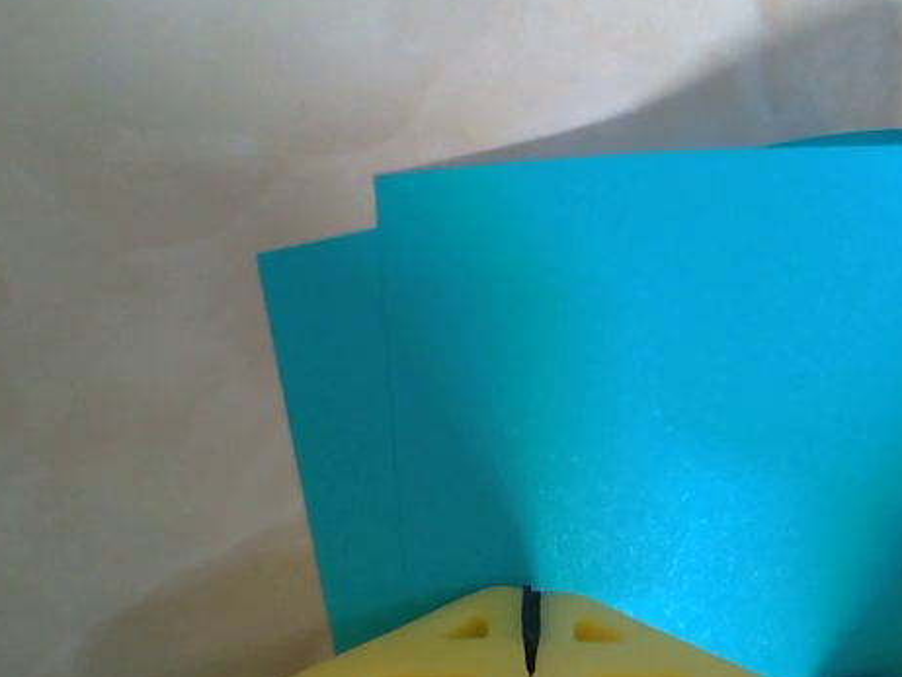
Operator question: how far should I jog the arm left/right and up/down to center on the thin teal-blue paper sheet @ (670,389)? About 0.6in right and 1.1in up.
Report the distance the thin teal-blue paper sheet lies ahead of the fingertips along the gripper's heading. Looks like 0.4in.
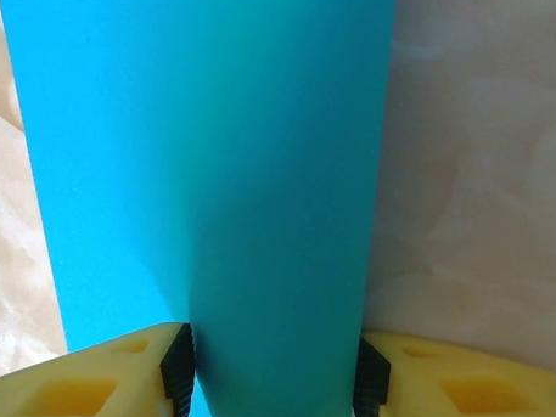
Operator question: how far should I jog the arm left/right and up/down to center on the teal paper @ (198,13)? About 0.5in left and 2.4in up.
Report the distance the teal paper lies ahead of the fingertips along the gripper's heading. Looks like 0.4in.
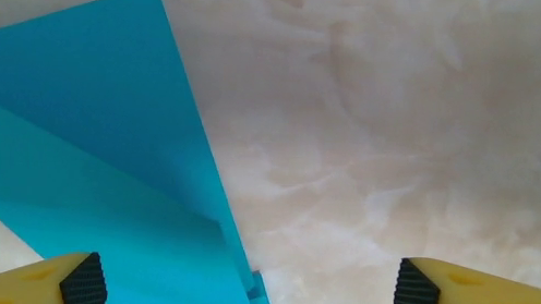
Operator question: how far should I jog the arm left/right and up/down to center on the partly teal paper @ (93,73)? About 1.8in left and 1.2in up.
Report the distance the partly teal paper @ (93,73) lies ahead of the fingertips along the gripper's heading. Looks like 1.9in.
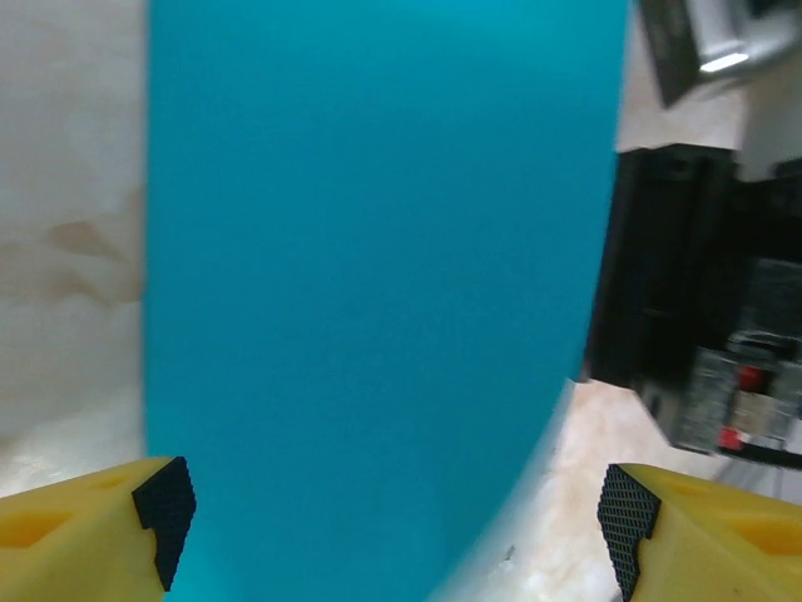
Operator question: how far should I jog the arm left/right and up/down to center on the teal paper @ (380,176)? About 0.2in left and 1.6in up.
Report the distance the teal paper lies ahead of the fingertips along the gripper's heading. Looks like 3.4in.
